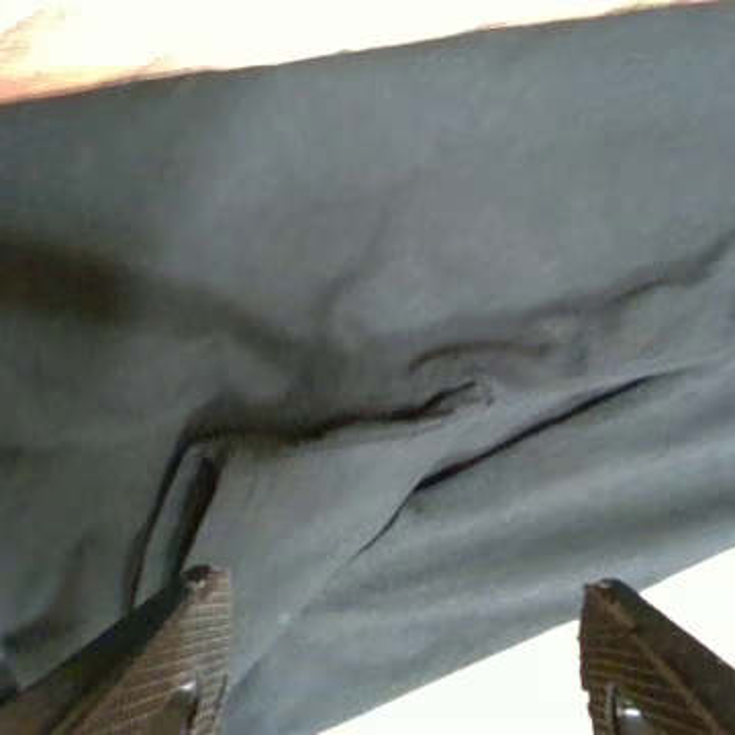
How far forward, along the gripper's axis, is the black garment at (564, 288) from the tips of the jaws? 146 millimeters
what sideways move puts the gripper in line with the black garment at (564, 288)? right 53 millimeters
